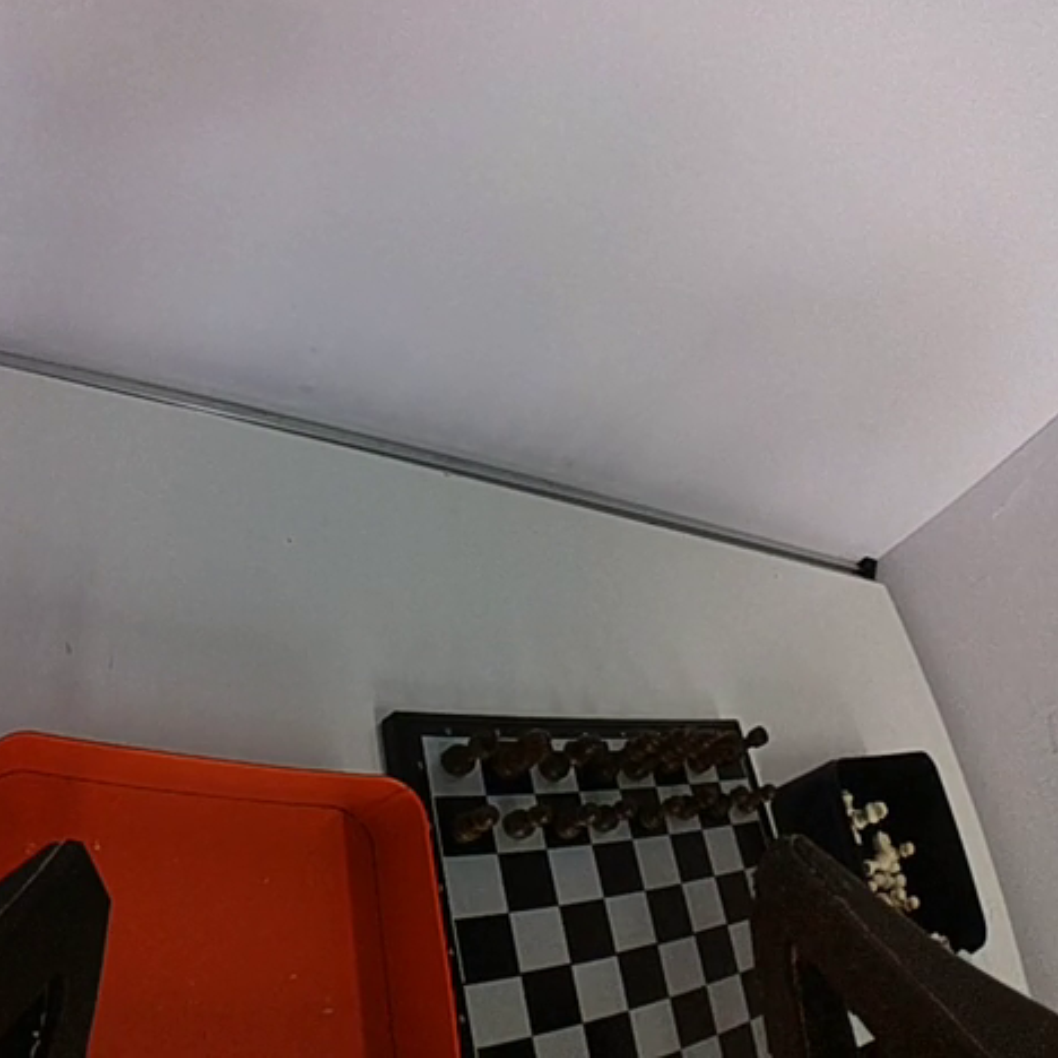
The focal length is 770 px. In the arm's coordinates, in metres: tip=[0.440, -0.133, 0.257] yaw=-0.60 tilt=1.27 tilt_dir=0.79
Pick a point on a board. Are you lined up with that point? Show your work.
Board: at (600, 943)
Where the gripper would land if lowered straight down: (121, 1008)
Gap right in the picture ≈ 0.232 m
Gap up in the picture ≈ 0.054 m
Picture right, in the arm's axes = (cos(yaw), sin(yaw)) = (cos(-0.60), sin(-0.60)) = (0.825, -0.565)
Picture up, in the arm's axes = (-sin(yaw), cos(yaw)) = (0.565, 0.825)
Move = gap right × picture right + gap up × picture up = 0.232 × (0.825, -0.565) + 0.054 × (0.565, 0.825) = (0.222, -0.087) m
Target = tip + move = (0.440, -0.133) + (0.222, -0.087) = (0.662, -0.220) m
Distance to move = √(0.222² + (-0.087)²) = 0.238 m
Lined up (within 0.02 m)? 0.238 ≥ 0.02, so no
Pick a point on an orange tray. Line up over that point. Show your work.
Orange tray: at (274, 889)
Where the gripper would land if lowered straight down: (121, 1008)
Gap right in the picture ≈ 0.059 m
Gap up in the picture ≈ 0.066 m
Picture right, in the arm's axes = (cos(yaw), sin(yaw)) = (cos(-0.60), sin(-0.60)) = (0.825, -0.565)
Picture up, in the arm's axes = (-sin(yaw), cos(yaw)) = (0.565, 0.825)
Move = gap right × picture right + gap up × picture up = 0.059 × (0.825, -0.565) + 0.066 × (0.565, 0.825) = (0.086, 0.021) m
Target = tip + move = (0.440, -0.133) + (0.086, 0.021) = (0.526, -0.112) m
Distance to move = √(0.086² + 0.021²) = 0.089 m
Lined up already (within 0.02 m)? 0.089 ≥ 0.02, so no
